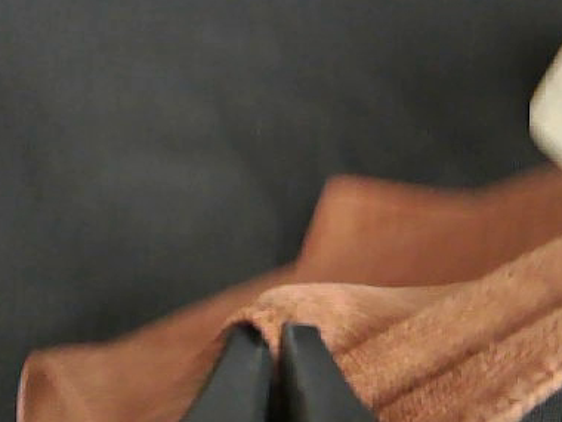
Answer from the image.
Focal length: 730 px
Q: Distance of the point at (102, 259) from the lens?
A: roughly 509 mm
Q: Which is nearer to us in this shot, the point at (228, 22) or the point at (286, 258)?
A: the point at (286, 258)
Q: Q: distance between the point at (228, 22) and the point at (284, 169)?
A: roughly 165 mm
Q: Based on this photo, what's the distance between the point at (24, 175) and the point at (164, 89)?
A: roughly 135 mm
Q: Tell me the distance from the viewpoint to the point at (284, 169).
A: roughly 577 mm
